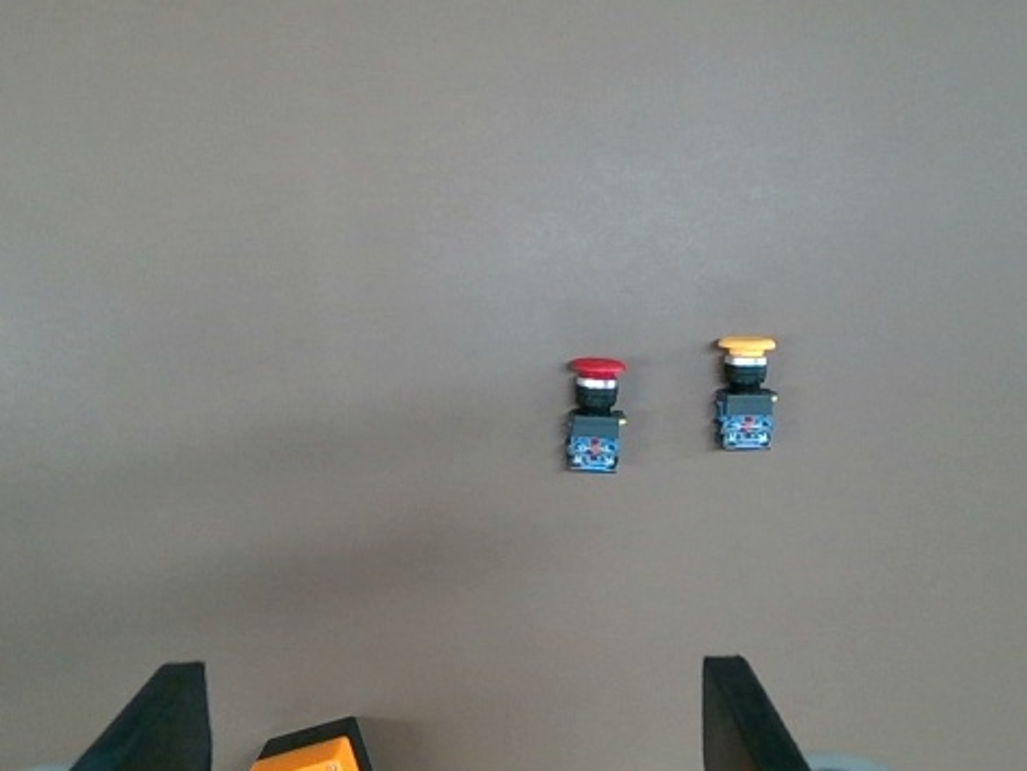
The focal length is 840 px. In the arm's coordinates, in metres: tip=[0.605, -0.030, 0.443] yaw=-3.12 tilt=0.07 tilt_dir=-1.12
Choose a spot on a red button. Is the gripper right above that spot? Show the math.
Red button: pixel (589, 365)
Where the gripper would land: (509, 420)
Gap right in the image: about 0.056 m
Gap up in the image: about 0.040 m
Image right, in the arm's axes = (cos(yaw), sin(yaw)) = (cos(-3.12), sin(-3.12)) = (-1.000, -0.022)
Image up, in the arm's axes = (-sin(yaw), cos(yaw)) = (0.022, -1.000)
Move = gap right * image right + gap up * image up = 0.056 * (-1.000, -0.022) + 0.040 * (0.022, -1.000) = (-0.055, -0.041) m
Goal = tip + move = (0.605, -0.030) + (-0.055, -0.041) = (0.550, -0.071) m
Distance to move = sqrt((-0.055)^2 + (-0.041)^2) = 0.069 m
Lined up (within 0.02 m)? 0.069 >= 0.02, so no
